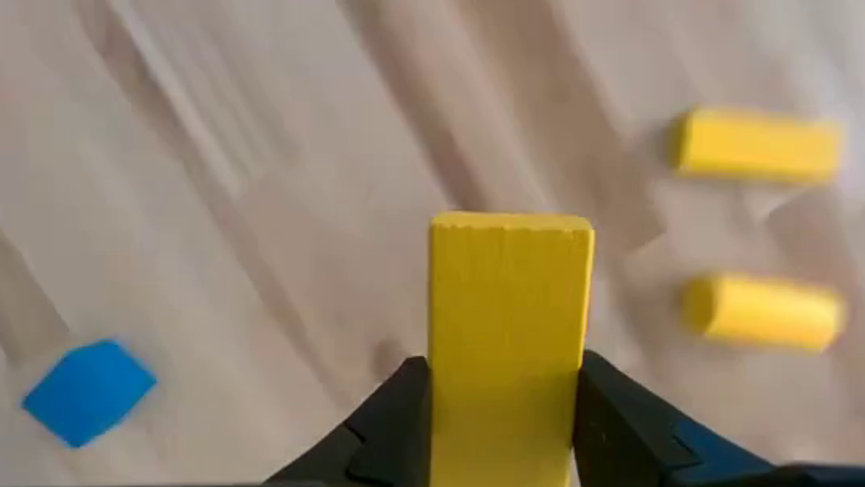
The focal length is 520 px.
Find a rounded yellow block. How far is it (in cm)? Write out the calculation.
Location: (779, 312)
Edge pixels: (760, 342), (767, 279)
Apparent size = sqrt((767 - 760)^2 + (342 - 279)^2) = 63 px
Real size: about 3.0 cm
Depth = focal length * real size / apparent size = 520 * 3.0 / 63 = 24.8 cm
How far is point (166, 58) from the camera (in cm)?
23.1
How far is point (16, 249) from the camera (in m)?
0.23
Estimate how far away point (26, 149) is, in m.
0.23
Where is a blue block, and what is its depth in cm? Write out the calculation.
Location: (98, 382)
Edge pixels: (59, 363), (119, 420)
Apparent size = sqrt((119 - 59)^2 + (420 - 363)^2) = 83 px
Real size: about 3.4 cm
Depth = focal length * real size / apparent size = 520 * 3.4 / 83 = 21.3 cm
